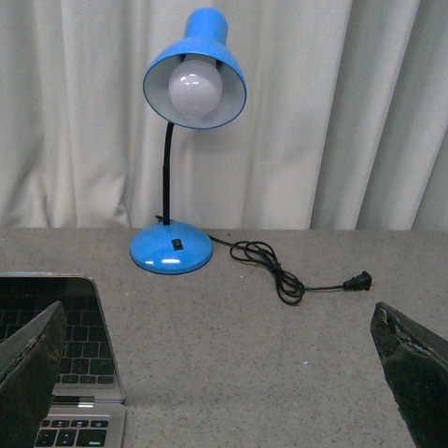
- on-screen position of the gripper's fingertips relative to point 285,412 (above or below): Above.
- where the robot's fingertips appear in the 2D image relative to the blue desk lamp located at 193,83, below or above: Below.
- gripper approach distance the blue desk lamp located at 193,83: 13 in.
